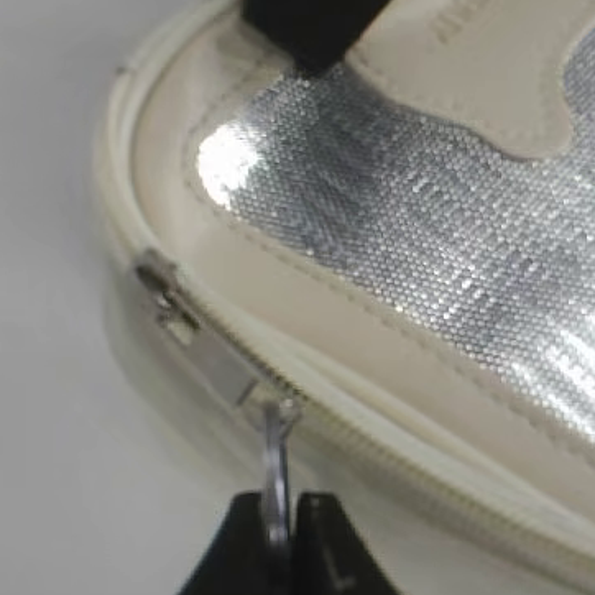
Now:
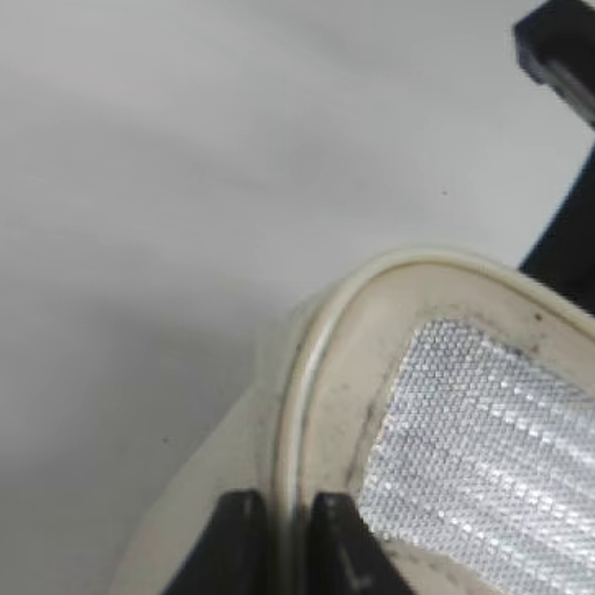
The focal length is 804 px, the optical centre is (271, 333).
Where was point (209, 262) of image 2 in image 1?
out of view
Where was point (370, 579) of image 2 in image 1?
on the gripper
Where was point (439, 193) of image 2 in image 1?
out of view
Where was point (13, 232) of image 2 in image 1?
out of view
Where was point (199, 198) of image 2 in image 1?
out of view
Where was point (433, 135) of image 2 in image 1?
out of view
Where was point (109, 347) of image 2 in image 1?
out of view
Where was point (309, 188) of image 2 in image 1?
out of view
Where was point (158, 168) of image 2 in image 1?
out of view
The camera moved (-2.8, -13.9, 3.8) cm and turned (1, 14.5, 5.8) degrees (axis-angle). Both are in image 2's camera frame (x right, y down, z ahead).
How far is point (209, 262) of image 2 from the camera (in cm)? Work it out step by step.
Same point in image 1: out of view, so can't triangulate
Depth: about 26.5 cm
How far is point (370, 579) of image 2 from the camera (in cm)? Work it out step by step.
Same point in image 1: it moves with the camera, so can't triangulate
Depth: about 9.0 cm
